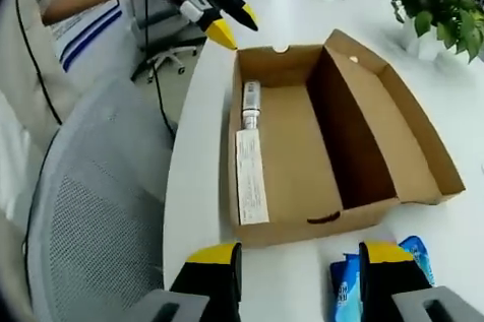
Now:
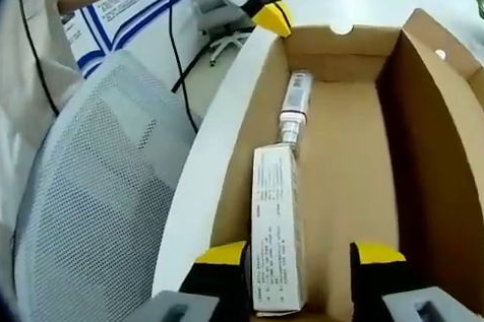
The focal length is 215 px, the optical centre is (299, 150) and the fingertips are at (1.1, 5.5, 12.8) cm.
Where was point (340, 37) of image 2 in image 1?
[279, 54]
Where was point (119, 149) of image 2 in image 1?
[113, 155]
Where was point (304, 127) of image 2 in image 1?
[260, 119]
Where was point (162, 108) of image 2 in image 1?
[144, 118]
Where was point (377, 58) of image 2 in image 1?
[306, 66]
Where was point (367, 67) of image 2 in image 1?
[299, 73]
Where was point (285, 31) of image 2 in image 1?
[232, 46]
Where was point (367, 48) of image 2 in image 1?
[299, 60]
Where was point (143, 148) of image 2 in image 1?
[132, 153]
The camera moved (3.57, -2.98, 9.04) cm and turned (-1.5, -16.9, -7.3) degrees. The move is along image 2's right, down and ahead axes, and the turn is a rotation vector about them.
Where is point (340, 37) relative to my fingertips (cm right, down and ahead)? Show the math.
Same point in image 1: (279, 54)
Lens distortion: too large to triangulate
Depth by eye ≈ 23.2 cm
Right of the camera ≈ 4.9 cm
Down from the camera ≈ -13.8 cm
From the fingertips = (right, down, depth) - fingertips = (4.9, -13.8, 23.2) - (1.1, 5.5, 12.8) = (3.8, -19.3, 10.4) cm
Between the fingers? no
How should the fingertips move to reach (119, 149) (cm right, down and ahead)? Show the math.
Same point in image 1: (113, 155)
Lens distortion: large, but it mostly cancels out here
Corrected for the turn = (113, 155) rotated by (1.5, 16.9, 7.3) degrees = (204, 133)
Disparity in x = 204 - 119 = 85 px
Pixels from centre = 204 - 299 = -95 px
Depth = (focal length · move right - pixels from centre · move ahead) / disparity = (215 · 3.57 - (-95) · 9.04) / 85 = (767.55 - (-858.8)) / 85 = 1626.35 / 85 = 19.1 cm
Right of the camera ≈ -21.7 cm
Down from the camera ≈ -0.1 cm
From the fingertips = (right, down, depth) - fingertips = (-21.7, -0.1, 19.1) - (1.1, 5.5, 12.8) = (-22.8, -5.6, 6.3) cm
Between the fingers? no
